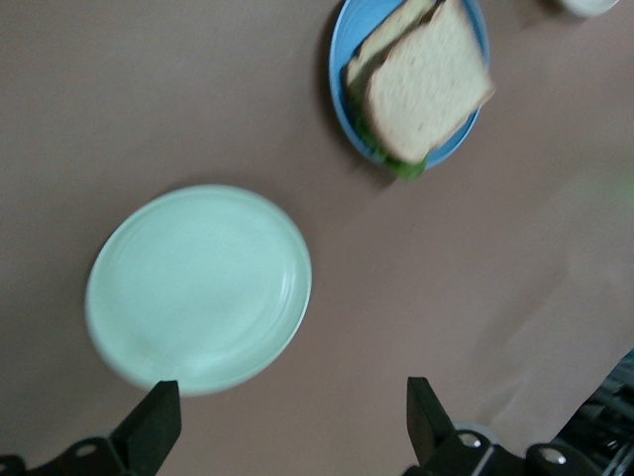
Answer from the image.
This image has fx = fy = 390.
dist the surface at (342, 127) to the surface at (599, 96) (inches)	16.9
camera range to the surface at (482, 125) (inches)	18.8
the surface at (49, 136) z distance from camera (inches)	11.6
